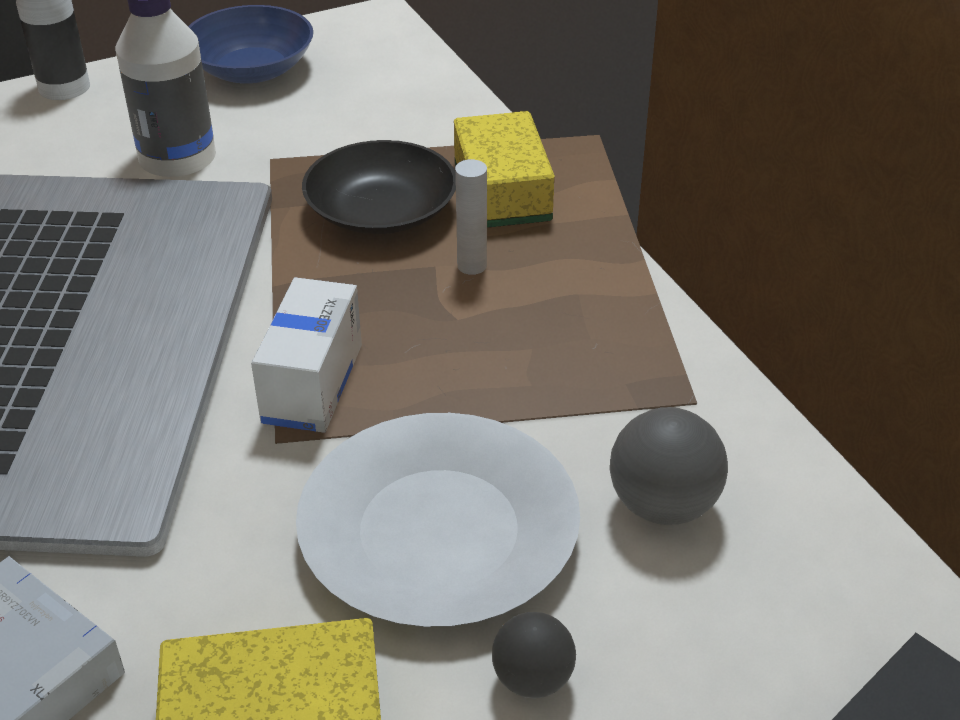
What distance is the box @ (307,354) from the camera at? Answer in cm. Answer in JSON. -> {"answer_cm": 79.5}
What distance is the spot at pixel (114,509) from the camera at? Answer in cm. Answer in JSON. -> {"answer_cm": 75.7}
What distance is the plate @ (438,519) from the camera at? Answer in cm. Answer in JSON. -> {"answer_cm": 76.3}
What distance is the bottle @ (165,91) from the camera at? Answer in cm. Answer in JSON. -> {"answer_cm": 98.5}
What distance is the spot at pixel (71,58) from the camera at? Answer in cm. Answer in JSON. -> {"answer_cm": 110.3}
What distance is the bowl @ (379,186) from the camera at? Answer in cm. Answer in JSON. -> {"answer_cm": 101.3}
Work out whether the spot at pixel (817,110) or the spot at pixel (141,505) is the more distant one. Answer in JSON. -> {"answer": "spot at pixel (817,110)"}
